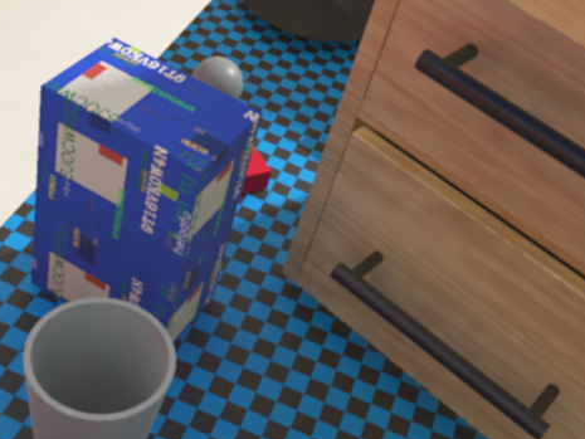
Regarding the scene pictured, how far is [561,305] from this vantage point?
1.461ft

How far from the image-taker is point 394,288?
0.518 meters

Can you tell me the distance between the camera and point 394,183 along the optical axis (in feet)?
1.583

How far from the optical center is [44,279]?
0.530 m

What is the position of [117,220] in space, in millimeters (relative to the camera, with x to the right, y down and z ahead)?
(-96, 1, 466)

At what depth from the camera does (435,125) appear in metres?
0.447

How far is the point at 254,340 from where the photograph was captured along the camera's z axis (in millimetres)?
551

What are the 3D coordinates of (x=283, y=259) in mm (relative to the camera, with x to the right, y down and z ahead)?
(-6, 29, 608)

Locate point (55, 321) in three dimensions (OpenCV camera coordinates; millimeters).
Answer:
(-112, 48, 404)

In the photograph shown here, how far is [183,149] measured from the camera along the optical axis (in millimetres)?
425

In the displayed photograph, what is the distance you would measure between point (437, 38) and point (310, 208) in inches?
6.45

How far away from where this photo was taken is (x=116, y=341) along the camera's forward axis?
429 millimetres

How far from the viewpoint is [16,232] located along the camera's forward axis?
1.861 ft

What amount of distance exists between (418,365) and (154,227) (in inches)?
7.55
